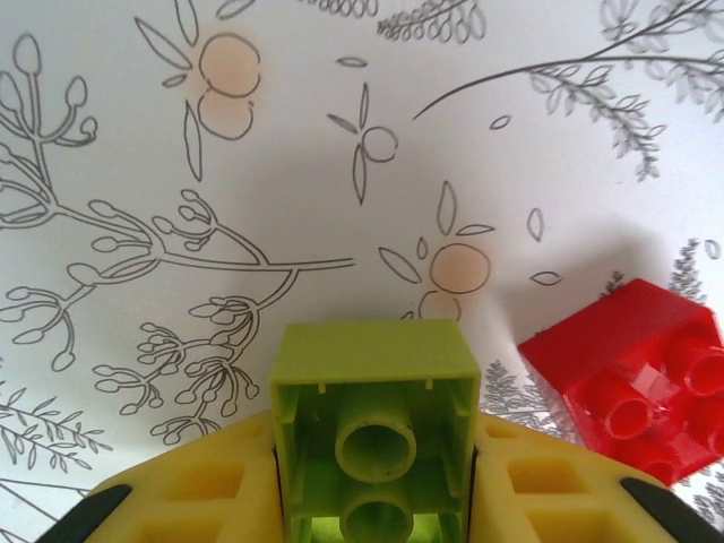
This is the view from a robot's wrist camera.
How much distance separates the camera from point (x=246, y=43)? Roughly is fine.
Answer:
8 cm
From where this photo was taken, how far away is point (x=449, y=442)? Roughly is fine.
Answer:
8 cm
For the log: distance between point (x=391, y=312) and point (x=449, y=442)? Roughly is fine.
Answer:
3 cm
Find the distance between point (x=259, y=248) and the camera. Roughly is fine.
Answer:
9 cm
